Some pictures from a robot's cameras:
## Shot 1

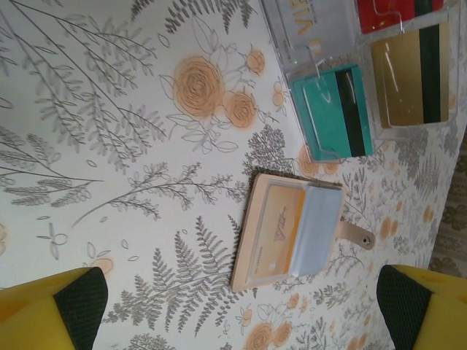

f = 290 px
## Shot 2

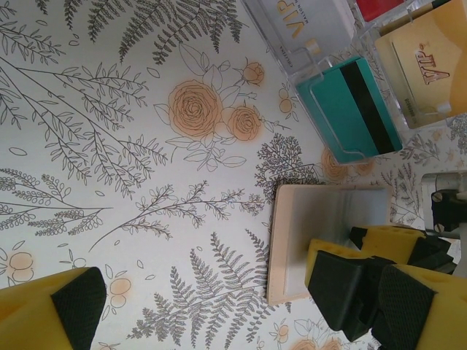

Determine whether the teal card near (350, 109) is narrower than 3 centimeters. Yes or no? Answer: No
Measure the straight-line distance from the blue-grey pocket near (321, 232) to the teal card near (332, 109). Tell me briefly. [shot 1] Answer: Going straight from the blue-grey pocket near (321, 232) to the teal card near (332, 109) covers 13.8 centimeters.
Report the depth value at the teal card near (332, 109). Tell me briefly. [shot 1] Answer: The teal card near (332, 109) appears at a camera distance of 24.0 centimeters.
